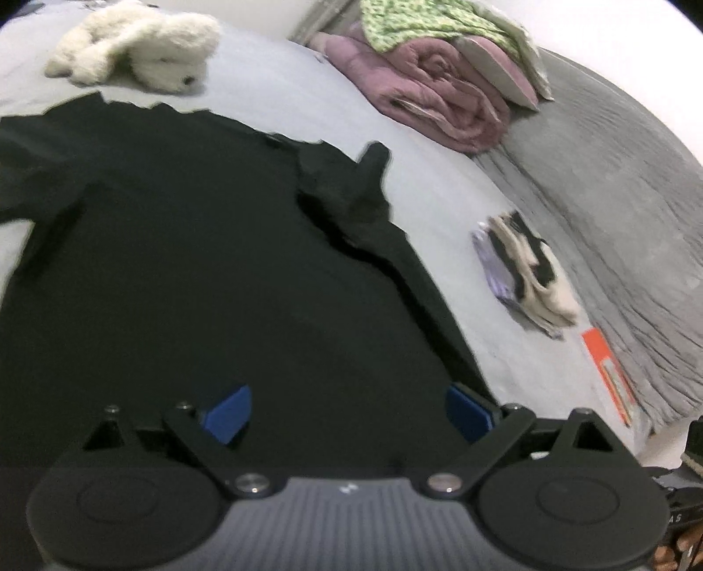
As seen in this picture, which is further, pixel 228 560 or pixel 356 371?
pixel 356 371

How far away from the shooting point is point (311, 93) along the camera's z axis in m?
0.575

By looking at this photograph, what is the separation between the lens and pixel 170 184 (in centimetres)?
21.7

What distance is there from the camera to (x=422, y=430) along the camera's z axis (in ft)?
0.697

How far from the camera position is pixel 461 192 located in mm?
639

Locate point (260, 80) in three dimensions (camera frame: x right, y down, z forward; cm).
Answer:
(-16.7, -43.5, 49.3)

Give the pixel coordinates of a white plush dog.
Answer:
(141, 44)

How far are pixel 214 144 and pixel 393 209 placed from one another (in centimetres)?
23.2

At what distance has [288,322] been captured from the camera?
20.7 centimetres

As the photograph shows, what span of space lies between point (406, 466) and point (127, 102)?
0.440m

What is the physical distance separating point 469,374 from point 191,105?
439 mm

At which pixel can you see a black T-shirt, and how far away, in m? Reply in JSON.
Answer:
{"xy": [198, 264], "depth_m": 0.193}

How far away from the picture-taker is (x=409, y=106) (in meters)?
0.784

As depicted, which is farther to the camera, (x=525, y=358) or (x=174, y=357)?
(x=525, y=358)

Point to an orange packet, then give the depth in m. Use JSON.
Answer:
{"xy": [609, 378], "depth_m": 0.528}

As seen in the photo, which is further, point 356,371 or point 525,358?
point 525,358

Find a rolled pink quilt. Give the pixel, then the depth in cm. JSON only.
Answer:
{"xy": [440, 88], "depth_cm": 76.9}

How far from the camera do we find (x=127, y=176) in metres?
0.195

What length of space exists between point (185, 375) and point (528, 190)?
105.4 centimetres

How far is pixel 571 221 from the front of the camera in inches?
30.19

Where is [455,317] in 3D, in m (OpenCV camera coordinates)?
(0.111, 0.008, 0.327)
